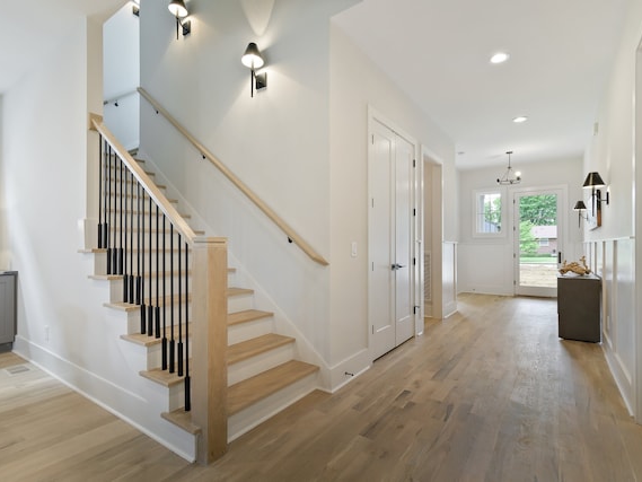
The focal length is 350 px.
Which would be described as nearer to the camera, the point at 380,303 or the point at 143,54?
the point at 380,303

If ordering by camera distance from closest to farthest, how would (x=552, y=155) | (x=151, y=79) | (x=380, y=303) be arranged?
(x=380, y=303)
(x=151, y=79)
(x=552, y=155)

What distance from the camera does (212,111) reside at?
3.57 m

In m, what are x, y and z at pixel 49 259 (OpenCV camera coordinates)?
(-2.47, 0.16, 3.10)

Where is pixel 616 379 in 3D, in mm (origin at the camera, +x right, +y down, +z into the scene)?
(2444, 1148, 2931)

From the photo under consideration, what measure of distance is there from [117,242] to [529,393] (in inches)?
140

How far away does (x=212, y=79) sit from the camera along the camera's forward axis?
3.56 metres

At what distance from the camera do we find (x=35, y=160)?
3.32 metres

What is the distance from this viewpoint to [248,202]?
10.8 ft

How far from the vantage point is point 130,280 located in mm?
2436

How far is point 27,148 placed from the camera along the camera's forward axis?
3452mm

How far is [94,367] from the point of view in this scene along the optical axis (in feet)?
8.41

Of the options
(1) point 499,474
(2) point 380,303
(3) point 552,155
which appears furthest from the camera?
(3) point 552,155

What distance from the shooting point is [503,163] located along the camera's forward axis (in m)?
7.74

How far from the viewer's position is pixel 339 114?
9.28ft

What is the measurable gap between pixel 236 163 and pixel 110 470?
2514 millimetres

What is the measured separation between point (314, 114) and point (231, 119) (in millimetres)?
1039

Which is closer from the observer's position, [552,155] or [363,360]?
[363,360]

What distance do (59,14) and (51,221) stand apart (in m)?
1.70

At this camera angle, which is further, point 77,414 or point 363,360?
point 363,360

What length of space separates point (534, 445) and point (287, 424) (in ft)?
4.75

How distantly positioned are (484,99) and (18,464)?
530cm

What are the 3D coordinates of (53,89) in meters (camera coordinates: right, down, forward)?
(-2.42, -1.37, 3.09)
